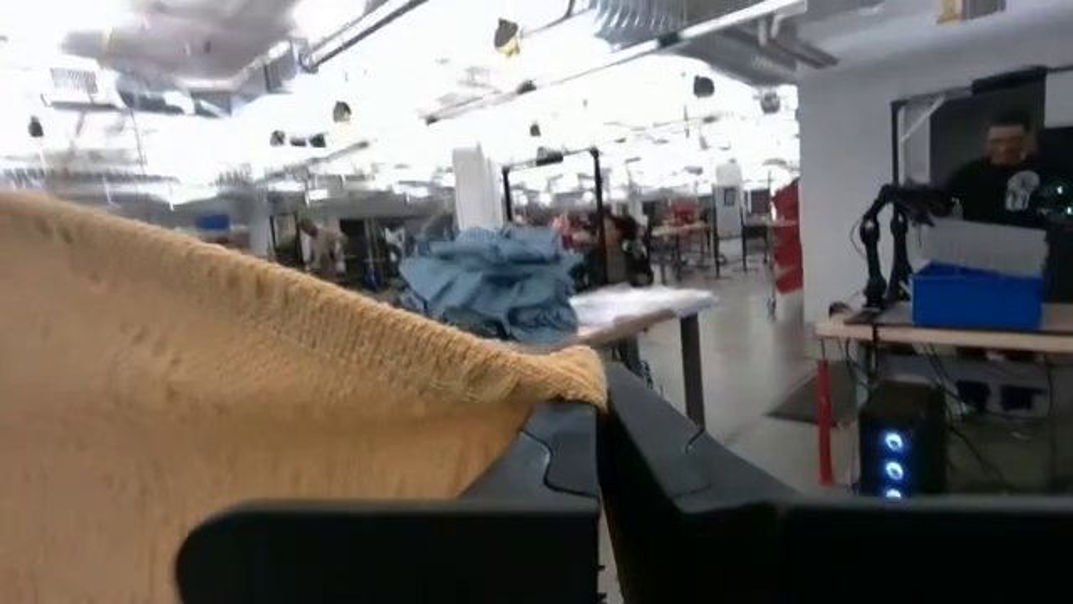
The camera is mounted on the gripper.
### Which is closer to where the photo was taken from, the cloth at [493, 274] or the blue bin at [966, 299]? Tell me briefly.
The cloth, by the look of it.

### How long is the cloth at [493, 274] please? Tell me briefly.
Around 1.8 feet long.

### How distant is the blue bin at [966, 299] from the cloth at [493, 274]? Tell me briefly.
Close to 7.4 feet.

